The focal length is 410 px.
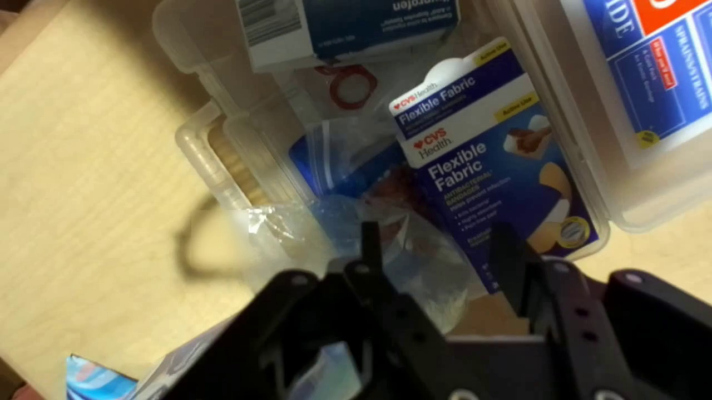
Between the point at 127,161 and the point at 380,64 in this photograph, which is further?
the point at 127,161

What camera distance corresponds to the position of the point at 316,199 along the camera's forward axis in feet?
0.87

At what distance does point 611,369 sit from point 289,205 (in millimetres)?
219

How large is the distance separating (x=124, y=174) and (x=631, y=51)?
374 millimetres

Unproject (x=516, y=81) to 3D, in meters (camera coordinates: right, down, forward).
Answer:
(0.080, -0.061, 0.208)

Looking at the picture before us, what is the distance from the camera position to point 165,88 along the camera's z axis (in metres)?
0.31

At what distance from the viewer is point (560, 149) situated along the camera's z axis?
0.22m

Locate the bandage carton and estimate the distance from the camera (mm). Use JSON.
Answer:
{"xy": [489, 155], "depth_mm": 220}

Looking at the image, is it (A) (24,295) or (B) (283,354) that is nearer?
(B) (283,354)

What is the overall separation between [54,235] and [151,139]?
15.0 cm

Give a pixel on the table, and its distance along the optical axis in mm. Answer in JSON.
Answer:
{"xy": [84, 194], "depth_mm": 357}

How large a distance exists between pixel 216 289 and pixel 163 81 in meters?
0.18

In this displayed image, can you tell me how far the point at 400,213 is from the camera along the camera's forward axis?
250mm

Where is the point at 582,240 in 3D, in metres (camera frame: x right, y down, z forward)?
(0.130, 0.023, 0.237)

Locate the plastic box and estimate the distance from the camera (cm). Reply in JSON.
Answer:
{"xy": [183, 34], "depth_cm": 23.6}

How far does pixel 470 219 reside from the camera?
233mm

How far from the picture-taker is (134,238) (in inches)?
14.43

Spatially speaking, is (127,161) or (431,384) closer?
(431,384)

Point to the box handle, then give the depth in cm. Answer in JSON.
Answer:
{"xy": [207, 165], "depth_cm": 27.4}

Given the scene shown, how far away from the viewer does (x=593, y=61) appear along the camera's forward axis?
0.23m

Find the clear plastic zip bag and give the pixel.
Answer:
(428, 261)

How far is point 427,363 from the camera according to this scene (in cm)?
7.8
